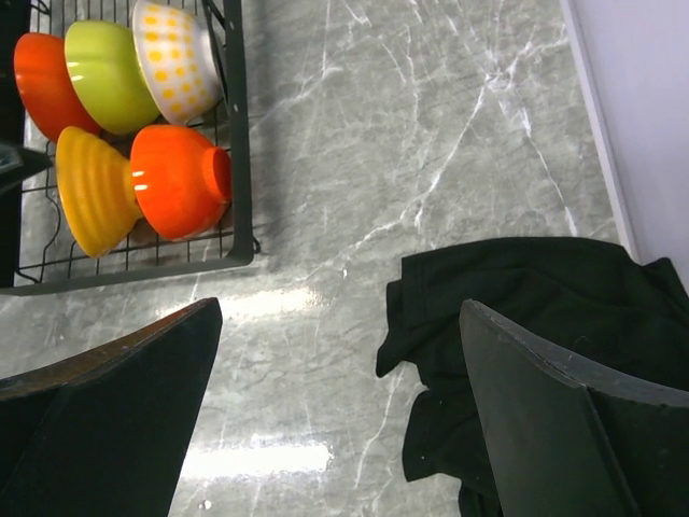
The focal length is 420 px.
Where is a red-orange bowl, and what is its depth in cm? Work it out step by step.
Pixel: (54, 107)
Opposite edges: (23, 100), (70, 80)
Size in the image = sqrt((70 - 23)^2 + (100 - 80)^2) = 51 px
Real size: about 4.6 cm
Distance = focal length * real size / size in the image = 420 * 4.6 / 51 = 37.9 cm
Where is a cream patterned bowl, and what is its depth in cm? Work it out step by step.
Pixel: (173, 47)
Opposite edges: (140, 67), (211, 51)
Size in the image = sqrt((211 - 140)^2 + (67 - 51)^2) = 73 px
Real size: about 6.5 cm
Distance = focal length * real size / size in the image = 420 * 6.5 / 73 = 37.4 cm
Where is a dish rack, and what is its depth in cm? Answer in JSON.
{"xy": [44, 261], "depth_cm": 47.5}
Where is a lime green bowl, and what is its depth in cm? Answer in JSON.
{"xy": [103, 69], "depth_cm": 39.4}
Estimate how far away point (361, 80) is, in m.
0.462
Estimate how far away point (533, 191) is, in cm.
41.0
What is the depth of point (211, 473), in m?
0.417
